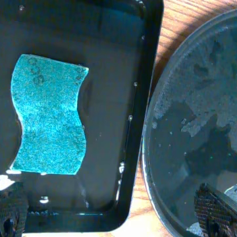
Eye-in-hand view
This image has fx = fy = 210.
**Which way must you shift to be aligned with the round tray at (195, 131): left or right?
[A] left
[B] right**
[B]

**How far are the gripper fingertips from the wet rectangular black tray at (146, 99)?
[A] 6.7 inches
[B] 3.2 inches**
[A]

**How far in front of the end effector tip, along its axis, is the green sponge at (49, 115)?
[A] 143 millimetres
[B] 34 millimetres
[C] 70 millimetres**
[A]

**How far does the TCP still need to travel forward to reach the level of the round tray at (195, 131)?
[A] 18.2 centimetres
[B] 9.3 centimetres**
[A]

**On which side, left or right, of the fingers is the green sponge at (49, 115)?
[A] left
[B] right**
[A]

